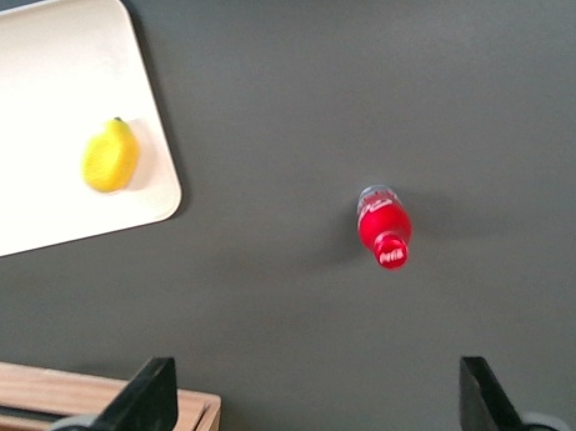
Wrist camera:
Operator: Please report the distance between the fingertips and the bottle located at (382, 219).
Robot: 11.4 inches
